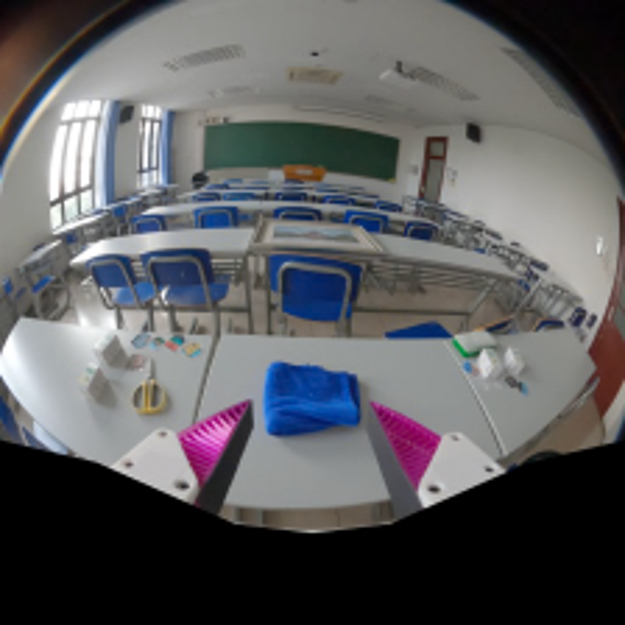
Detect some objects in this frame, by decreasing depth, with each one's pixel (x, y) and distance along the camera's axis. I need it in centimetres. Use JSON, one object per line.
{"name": "green chalkboard", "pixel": [339, 149], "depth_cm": 555.3}
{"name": "orange wooden podium", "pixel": [291, 171], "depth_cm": 491.7}
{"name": "brown door", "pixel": [436, 146], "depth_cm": 467.2}
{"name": "blue curtain", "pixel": [166, 146], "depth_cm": 443.6}
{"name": "blue chair", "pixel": [422, 230], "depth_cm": 196.8}
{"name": "blue chair", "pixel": [378, 224], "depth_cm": 195.6}
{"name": "blue chair", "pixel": [207, 216], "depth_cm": 180.9}
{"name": "blue chair", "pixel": [285, 213], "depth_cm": 173.3}
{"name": "blue chair", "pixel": [149, 224], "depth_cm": 160.9}
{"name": "blue chair", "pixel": [425, 330], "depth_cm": 122.5}
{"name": "framed picture", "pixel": [297, 235], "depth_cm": 122.1}
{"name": "blue chair", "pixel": [182, 277], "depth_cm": 104.5}
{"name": "blue chair", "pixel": [308, 288], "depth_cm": 104.0}
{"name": "blue chair", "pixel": [113, 274], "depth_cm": 94.6}
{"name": "blue towel", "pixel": [299, 400], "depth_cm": 40.4}
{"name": "yellow scissors", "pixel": [149, 400], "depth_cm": 36.9}

